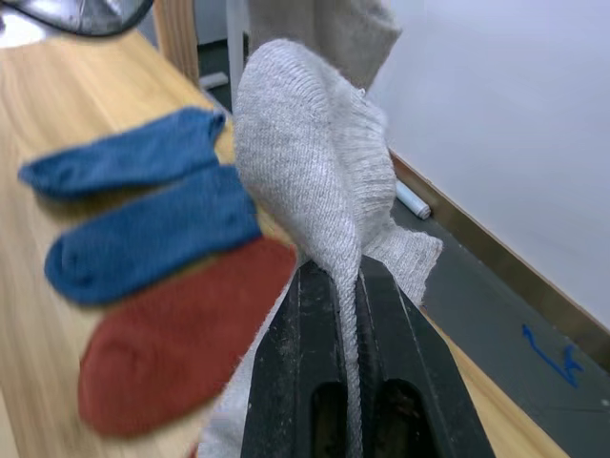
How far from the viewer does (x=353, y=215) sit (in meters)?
0.09

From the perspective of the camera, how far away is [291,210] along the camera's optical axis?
0.09 m

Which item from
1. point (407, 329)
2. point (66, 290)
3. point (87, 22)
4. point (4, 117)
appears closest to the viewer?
point (407, 329)

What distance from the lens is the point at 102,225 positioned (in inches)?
10.41

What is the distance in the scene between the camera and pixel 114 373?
203 mm

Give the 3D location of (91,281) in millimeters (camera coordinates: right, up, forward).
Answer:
(-137, -36, 236)

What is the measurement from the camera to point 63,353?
221 mm

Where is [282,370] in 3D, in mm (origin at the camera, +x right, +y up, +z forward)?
(-4, -24, 61)

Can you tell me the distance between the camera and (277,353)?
6.4 cm

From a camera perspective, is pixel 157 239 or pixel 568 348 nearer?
pixel 157 239

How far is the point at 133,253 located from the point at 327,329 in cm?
22.5

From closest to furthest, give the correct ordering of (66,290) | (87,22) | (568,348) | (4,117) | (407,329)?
(407,329)
(87,22)
(66,290)
(4,117)
(568,348)

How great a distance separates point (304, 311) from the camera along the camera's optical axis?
2.67 inches

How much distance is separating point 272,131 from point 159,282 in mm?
190

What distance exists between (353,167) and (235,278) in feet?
0.56

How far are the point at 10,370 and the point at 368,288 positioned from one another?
0.24 m

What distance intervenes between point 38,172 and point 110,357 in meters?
0.17

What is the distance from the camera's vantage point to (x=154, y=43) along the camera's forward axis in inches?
18.86

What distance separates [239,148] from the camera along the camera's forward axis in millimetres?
97

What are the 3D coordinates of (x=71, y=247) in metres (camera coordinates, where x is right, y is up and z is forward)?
(-0.157, -0.014, 0.246)

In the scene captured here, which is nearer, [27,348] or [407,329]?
[407,329]

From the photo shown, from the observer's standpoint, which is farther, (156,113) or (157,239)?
(156,113)
